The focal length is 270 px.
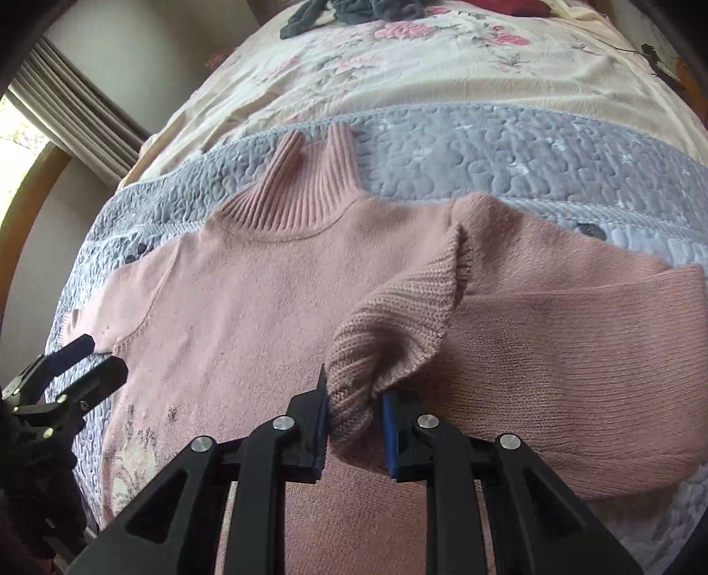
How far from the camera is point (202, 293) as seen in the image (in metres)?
0.258

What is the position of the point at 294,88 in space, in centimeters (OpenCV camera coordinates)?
(-11.7, -41.6, 39.9)

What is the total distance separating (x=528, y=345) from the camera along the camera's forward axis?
12.8 cm

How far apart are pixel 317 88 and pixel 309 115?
0.137 meters

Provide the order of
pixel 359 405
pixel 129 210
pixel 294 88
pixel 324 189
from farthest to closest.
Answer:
pixel 129 210 > pixel 294 88 > pixel 324 189 > pixel 359 405

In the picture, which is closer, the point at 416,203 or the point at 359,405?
the point at 359,405

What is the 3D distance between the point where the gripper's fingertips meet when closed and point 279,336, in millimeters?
95

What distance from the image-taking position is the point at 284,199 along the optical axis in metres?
0.264

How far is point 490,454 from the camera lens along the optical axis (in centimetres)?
6.6

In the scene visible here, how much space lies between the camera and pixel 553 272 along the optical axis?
13.8cm

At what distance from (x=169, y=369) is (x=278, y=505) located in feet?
0.820

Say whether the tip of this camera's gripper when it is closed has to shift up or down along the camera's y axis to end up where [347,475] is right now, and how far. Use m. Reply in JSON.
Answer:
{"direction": "down", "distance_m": 0.070}

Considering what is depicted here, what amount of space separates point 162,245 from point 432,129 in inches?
15.06

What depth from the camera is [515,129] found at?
0.192 meters

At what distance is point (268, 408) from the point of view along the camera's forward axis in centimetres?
17.9

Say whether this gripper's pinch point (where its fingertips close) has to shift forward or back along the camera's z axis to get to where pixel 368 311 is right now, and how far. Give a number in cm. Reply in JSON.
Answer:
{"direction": "back", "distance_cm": 2.8}

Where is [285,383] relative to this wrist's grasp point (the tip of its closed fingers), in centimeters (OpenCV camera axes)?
(-5.0, 2.2, 5.4)

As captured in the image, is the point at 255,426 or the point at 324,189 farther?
the point at 324,189

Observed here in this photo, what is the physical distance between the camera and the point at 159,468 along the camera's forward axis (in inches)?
6.93

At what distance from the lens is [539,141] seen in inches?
6.94

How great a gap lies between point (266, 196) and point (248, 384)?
0.611 ft

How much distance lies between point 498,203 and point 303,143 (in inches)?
9.53

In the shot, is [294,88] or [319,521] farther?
[294,88]

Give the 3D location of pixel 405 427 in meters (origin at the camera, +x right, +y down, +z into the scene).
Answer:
(0.016, 0.040, 0.078)

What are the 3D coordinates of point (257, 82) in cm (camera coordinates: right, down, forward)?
(-23.5, -53.4, 46.8)

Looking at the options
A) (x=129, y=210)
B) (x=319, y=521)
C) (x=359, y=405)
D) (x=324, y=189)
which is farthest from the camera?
(x=129, y=210)

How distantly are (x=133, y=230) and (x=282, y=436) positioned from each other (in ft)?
1.641
